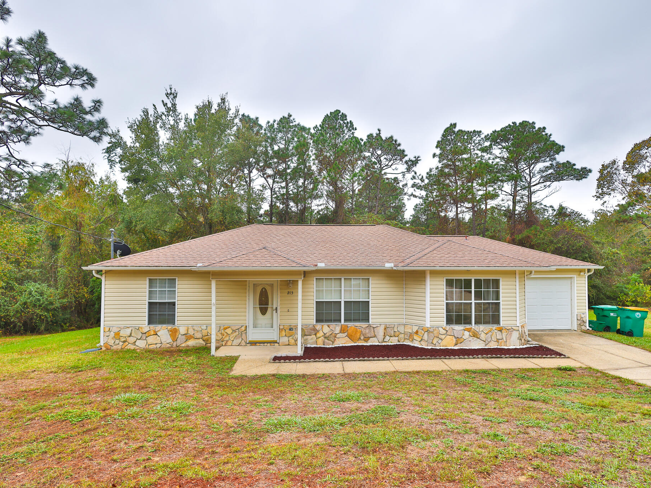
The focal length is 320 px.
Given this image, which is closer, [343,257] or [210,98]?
[343,257]

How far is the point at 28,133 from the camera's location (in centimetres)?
634

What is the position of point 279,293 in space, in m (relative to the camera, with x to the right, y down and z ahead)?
(-1.43, 1.56, 10.08)

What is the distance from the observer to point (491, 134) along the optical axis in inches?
885

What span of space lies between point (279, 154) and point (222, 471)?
2123 cm

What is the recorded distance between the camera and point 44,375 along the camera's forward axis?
7.59 metres

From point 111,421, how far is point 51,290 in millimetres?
15547

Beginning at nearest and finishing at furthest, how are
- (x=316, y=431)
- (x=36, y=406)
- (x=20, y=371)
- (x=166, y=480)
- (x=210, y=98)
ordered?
(x=166, y=480), (x=316, y=431), (x=36, y=406), (x=20, y=371), (x=210, y=98)

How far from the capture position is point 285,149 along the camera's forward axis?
2298 centimetres

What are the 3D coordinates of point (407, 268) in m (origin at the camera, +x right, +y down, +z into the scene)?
(2.41, 0.72, 9.22)

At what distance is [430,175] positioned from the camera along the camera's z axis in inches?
895

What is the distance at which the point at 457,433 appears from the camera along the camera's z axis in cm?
422

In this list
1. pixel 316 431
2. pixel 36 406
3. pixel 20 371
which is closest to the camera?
pixel 316 431

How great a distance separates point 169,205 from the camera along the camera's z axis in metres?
19.5

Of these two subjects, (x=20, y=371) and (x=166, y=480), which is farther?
(x=20, y=371)

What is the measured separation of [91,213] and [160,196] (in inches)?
137

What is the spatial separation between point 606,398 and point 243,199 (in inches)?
763

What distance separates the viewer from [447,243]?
11.0 m

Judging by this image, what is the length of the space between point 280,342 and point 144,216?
13.1m

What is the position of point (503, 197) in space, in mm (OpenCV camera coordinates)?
(12861, -3397, 22519)

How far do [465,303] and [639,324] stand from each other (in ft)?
21.1

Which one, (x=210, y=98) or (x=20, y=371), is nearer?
(x=20, y=371)

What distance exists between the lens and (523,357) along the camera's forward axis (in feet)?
27.0
